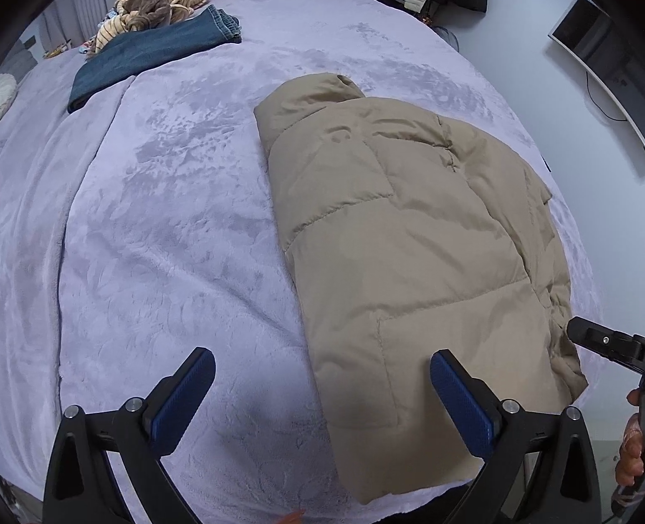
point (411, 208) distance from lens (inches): 6
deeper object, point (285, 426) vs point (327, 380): point (285, 426)
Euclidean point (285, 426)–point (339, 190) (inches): 8
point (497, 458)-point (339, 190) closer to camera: point (497, 458)
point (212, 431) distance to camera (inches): 7
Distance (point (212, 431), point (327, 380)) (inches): 5
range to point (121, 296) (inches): 8
